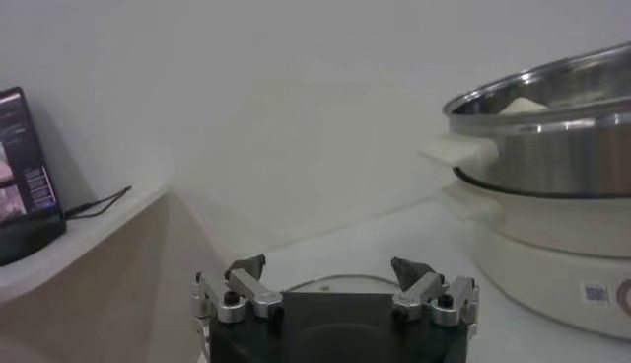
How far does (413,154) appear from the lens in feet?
2.11

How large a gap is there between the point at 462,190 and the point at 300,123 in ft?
1.16

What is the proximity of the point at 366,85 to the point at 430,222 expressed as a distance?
27.9 cm

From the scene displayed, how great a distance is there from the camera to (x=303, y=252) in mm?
641

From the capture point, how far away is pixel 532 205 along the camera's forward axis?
0.932ft

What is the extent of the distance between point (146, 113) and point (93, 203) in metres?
0.22

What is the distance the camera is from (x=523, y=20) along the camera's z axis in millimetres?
570

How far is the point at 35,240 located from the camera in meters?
0.44

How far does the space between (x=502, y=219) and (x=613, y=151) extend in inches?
4.37

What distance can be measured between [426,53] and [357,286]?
426 mm

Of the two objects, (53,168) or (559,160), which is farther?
(53,168)

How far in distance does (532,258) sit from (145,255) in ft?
2.34

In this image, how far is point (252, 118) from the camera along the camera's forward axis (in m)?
0.62

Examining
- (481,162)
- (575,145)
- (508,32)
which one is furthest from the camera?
(508,32)

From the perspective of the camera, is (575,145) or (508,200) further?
(508,200)

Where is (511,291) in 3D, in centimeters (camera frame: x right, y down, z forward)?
(21.5, 12.0, 35.7)

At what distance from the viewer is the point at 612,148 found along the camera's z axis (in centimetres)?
22.9

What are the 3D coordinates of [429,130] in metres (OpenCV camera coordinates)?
(0.218, -0.101, 0.630)

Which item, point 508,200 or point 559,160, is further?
point 508,200

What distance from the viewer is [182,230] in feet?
2.27

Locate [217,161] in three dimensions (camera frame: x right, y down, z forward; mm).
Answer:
(-199, -43, 647)

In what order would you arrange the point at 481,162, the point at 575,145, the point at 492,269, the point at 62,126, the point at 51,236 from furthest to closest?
the point at 62,126
the point at 51,236
the point at 492,269
the point at 481,162
the point at 575,145

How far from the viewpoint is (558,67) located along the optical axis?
421mm
